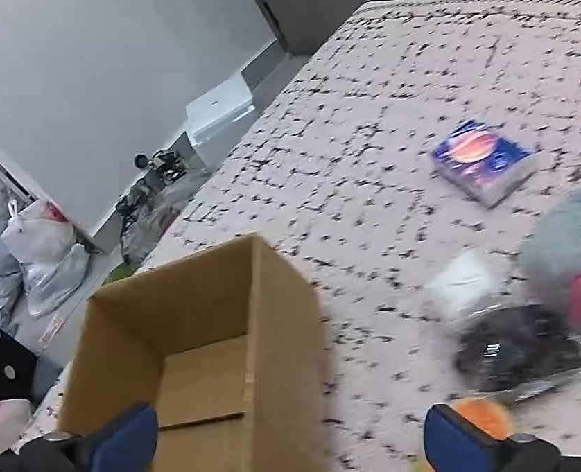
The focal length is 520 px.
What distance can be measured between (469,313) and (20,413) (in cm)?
101.5

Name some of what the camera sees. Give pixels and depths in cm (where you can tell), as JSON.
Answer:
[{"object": "orange toy", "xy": [482, 418]}, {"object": "blue tissue pack", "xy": [482, 161], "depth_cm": 35.9}, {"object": "dark packet", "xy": [516, 349], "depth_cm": 24.2}]

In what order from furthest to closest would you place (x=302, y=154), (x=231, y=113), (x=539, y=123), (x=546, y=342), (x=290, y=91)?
(x=231, y=113)
(x=290, y=91)
(x=302, y=154)
(x=539, y=123)
(x=546, y=342)

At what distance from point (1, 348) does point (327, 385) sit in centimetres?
111.3

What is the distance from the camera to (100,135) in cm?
135.1

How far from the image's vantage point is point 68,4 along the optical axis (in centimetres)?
118.7

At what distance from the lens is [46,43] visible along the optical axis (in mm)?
1182

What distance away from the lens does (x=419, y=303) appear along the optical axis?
0.334 m

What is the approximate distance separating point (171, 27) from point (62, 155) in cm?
48.9

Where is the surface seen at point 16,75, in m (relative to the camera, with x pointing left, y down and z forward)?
(0.700, -0.430, 1.153)

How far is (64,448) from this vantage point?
90mm

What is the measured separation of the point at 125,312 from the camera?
1.225 feet

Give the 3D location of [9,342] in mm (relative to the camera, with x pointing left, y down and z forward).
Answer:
(729, 260, 1175)

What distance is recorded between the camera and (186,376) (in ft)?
1.275

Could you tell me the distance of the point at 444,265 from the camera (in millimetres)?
343

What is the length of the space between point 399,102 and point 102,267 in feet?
3.660

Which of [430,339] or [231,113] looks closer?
[430,339]
